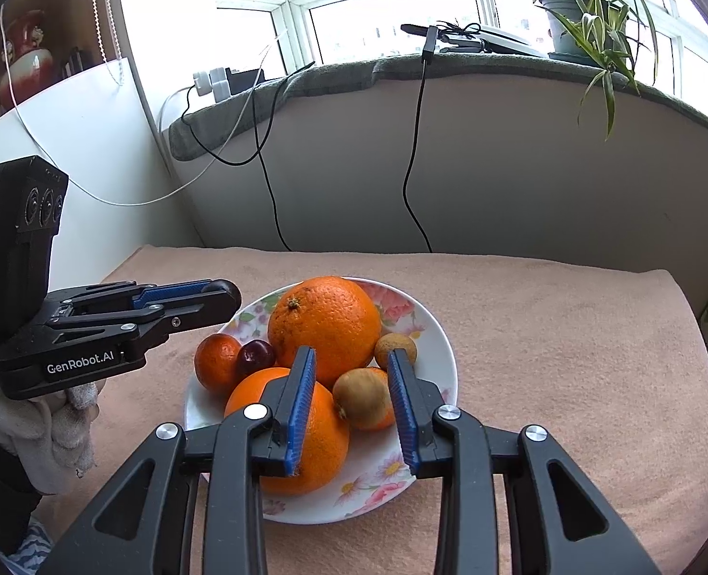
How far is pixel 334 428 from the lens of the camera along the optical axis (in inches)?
4.88

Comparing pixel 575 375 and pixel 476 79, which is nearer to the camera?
pixel 575 375

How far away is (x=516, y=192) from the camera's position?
0.334 metres

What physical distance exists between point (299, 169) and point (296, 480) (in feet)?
1.325

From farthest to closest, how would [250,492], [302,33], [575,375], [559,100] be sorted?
[302,33] → [559,100] → [575,375] → [250,492]

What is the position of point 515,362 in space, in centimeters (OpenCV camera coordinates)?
(11.4, 5.3, 18.0)

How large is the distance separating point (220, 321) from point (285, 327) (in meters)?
0.038

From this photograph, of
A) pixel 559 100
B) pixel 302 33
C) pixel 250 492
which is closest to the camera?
pixel 250 492

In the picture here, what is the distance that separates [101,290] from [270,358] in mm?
128

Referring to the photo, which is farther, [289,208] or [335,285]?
[289,208]

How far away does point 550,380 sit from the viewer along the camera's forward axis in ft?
0.530

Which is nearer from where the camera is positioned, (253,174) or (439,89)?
(439,89)

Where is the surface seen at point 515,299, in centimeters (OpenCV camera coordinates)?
(13.5, 1.0, 22.1)

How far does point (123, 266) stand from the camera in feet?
1.386

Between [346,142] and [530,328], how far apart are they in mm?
316

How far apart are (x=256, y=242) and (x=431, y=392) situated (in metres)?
0.518

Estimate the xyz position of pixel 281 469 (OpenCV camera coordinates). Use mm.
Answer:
(-18, 46, 63)

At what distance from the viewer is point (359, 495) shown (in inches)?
4.66

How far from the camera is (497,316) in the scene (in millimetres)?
213

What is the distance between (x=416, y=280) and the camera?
26.0 centimetres

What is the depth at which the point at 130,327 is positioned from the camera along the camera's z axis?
3.98 inches

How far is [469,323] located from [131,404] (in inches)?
12.34

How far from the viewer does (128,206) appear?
431mm
